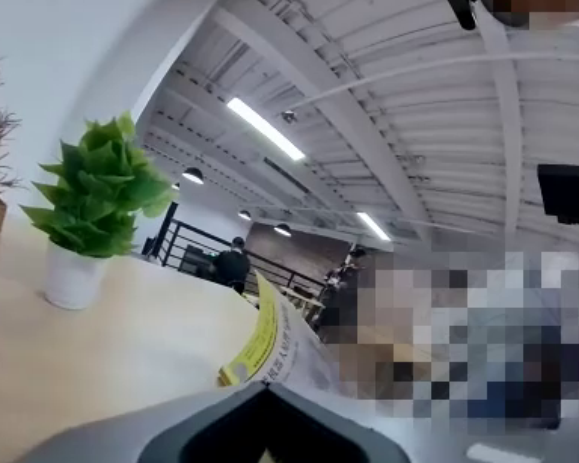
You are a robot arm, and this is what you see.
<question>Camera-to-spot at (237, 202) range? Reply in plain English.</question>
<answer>495 cm or so.</answer>
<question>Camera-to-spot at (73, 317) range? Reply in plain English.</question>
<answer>23 cm or so.</answer>
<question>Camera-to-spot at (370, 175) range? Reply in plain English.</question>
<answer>378 cm or so.</answer>
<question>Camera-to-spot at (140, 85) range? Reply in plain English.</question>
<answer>105 cm or so.</answer>
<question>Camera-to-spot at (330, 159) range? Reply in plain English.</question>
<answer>387 cm or so.</answer>
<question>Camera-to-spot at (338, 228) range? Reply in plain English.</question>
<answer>523 cm or so.</answer>
